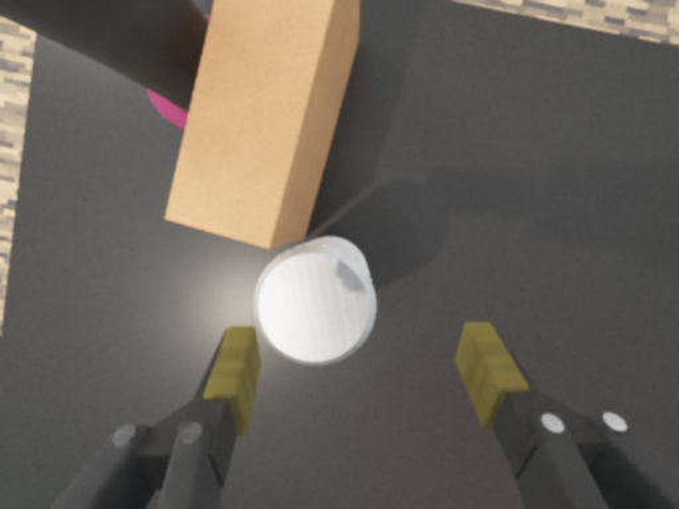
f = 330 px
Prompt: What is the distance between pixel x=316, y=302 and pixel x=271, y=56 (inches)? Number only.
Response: 4.9

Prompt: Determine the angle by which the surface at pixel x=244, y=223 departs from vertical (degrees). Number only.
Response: 90

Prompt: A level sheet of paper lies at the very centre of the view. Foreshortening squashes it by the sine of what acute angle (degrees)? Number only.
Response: 84

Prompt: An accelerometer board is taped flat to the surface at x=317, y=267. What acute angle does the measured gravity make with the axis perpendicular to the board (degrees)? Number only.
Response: 0

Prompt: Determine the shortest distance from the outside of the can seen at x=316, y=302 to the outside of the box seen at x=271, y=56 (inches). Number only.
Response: 0.2

